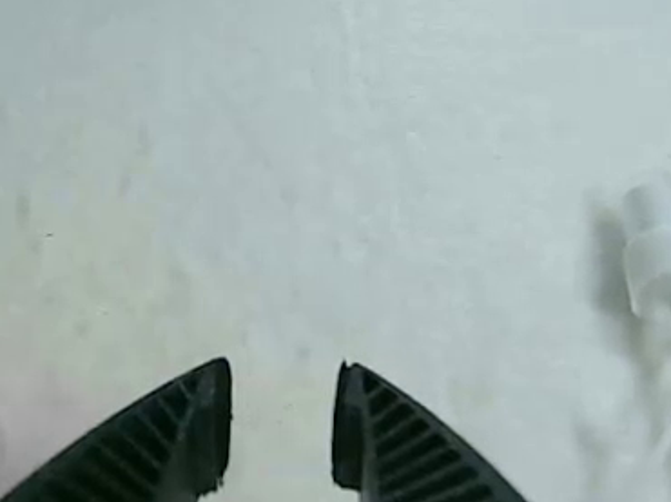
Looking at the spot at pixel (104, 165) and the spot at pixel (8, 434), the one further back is the spot at pixel (104, 165).
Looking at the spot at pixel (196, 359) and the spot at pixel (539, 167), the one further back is the spot at pixel (539, 167).
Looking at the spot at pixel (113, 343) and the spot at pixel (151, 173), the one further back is the spot at pixel (151, 173).
